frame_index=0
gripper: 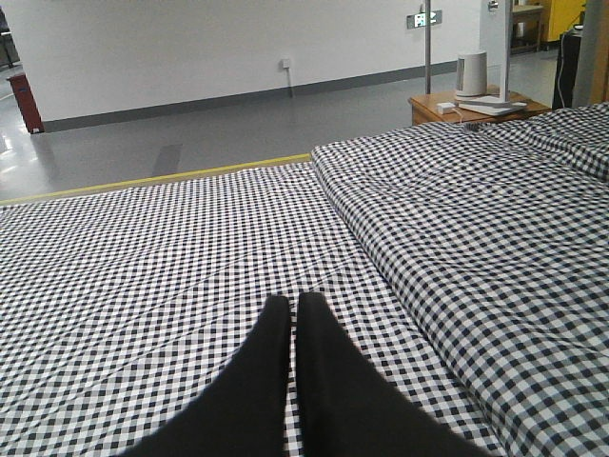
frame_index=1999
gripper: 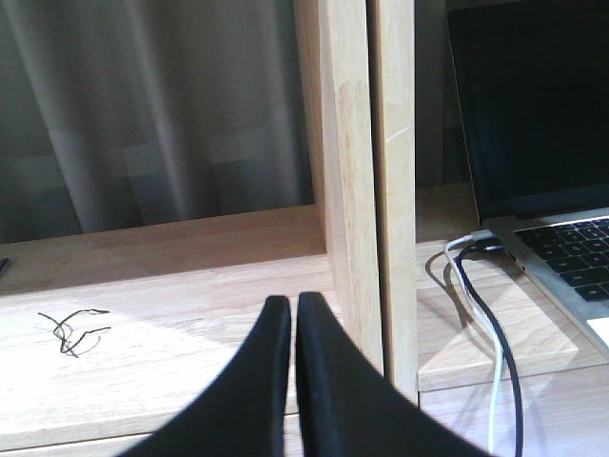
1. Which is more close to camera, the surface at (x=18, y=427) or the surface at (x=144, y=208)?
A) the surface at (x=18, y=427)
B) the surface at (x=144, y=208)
A
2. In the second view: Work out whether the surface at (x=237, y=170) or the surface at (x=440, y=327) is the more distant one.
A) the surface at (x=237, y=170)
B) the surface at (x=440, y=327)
A
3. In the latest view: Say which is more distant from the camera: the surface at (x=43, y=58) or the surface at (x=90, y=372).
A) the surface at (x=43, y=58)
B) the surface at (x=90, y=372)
A
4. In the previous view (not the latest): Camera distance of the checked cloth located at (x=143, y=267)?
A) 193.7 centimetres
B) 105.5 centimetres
B
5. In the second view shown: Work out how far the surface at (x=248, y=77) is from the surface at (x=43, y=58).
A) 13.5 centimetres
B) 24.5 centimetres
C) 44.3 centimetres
B
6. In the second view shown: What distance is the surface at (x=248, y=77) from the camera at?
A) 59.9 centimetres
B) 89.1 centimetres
A
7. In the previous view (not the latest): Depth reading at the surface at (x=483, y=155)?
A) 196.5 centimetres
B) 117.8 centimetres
B
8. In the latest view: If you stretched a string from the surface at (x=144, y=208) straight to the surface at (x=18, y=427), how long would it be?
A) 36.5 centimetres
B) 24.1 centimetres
A
